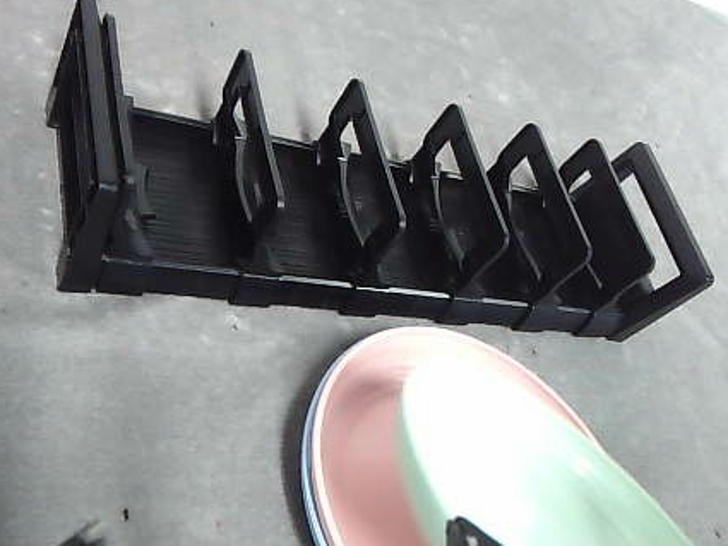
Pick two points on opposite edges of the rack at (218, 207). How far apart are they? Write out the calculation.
Real size ~ 40.0 cm
Edges: (57, 138), (679, 304)
Size in the image = sqrt((679 - 57)**2 + (304 - 138)**2) = 644 px
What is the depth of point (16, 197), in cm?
39.1
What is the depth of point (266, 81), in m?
0.524
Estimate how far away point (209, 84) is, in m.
0.497
